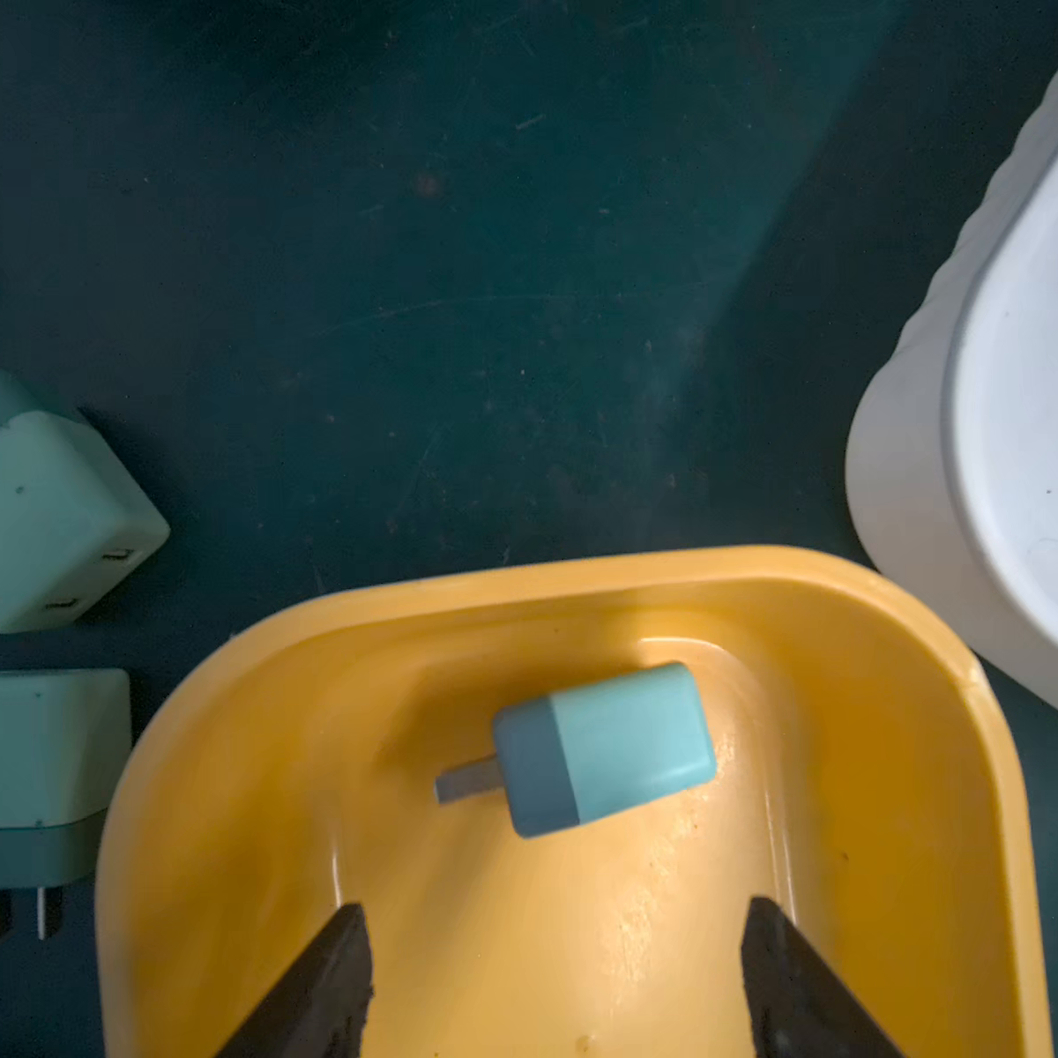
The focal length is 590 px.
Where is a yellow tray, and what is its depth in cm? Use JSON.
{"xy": [568, 935], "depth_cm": 16.2}
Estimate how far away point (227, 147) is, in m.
0.160
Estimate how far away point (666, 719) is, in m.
0.125
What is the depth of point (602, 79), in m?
0.166
